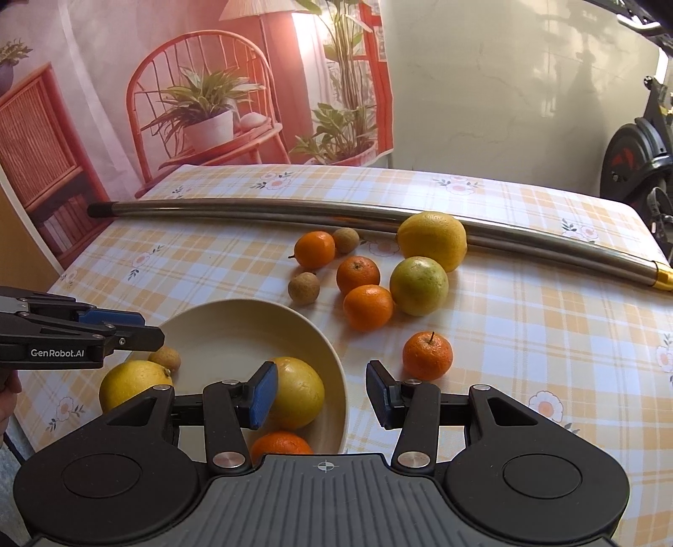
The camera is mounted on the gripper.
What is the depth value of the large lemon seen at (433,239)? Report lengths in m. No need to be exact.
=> Approximately 0.25 meters.
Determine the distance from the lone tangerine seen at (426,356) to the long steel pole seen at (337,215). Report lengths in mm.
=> roughly 195 millimeters
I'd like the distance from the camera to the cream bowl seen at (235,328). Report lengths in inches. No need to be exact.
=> Somewhere near 10 inches.
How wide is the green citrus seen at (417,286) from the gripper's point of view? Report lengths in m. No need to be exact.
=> Roughly 0.05 meters.
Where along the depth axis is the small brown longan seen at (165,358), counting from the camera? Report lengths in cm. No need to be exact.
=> 23 centimeters or so.
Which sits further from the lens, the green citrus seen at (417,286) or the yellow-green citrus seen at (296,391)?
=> the green citrus
